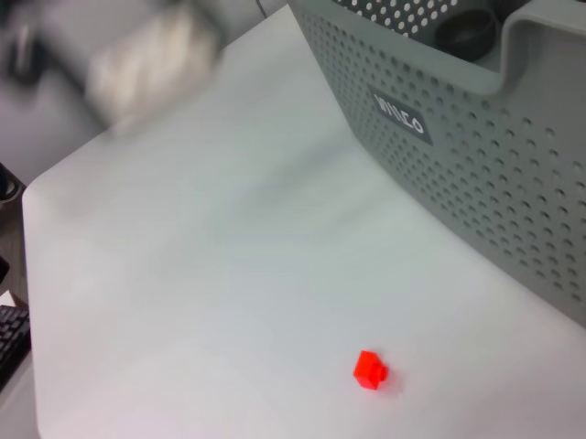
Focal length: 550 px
- How far does point (x=61, y=209) lie from the point of view of this shot?
- ~61.1 cm.
- I want to know how far point (x=399, y=392) is from the camera.
- ~30.4 cm.
- Find the distance between point (x=81, y=421) and the camera.
- ~39.5 cm.
- Work out how far point (x=137, y=314) is from point (x=517, y=110).
- ~34.0 cm.
- Estimate the real-world distance between point (x=399, y=392) and point (x=477, y=283).
- ~7.9 cm.
